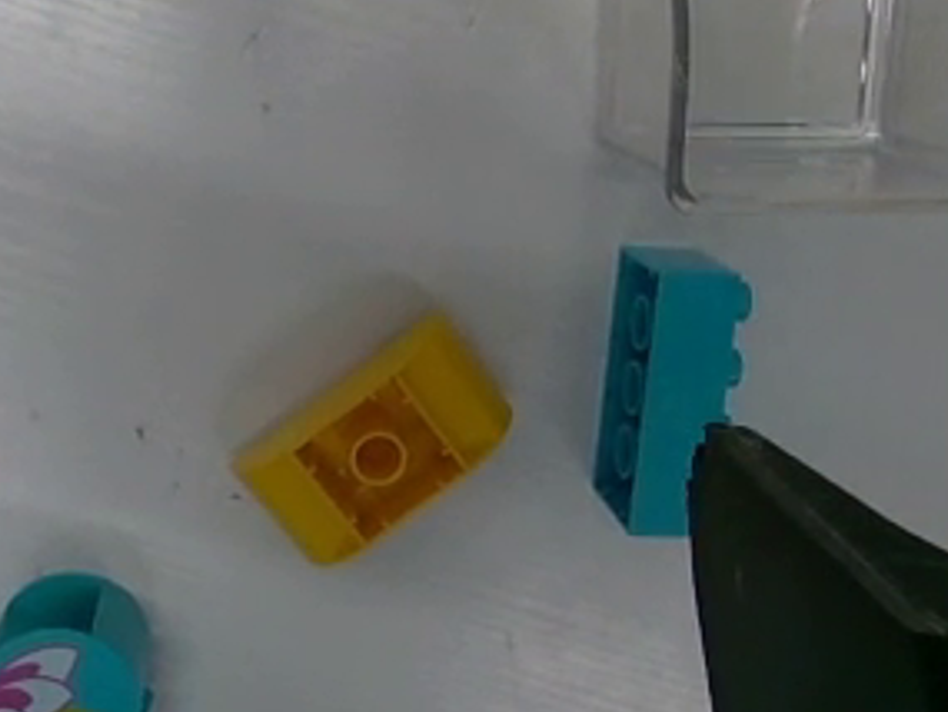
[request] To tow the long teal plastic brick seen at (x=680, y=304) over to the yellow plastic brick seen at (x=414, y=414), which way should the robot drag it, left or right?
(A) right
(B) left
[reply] B
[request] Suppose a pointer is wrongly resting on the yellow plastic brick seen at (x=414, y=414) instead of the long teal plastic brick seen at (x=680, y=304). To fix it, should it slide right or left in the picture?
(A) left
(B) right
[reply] B
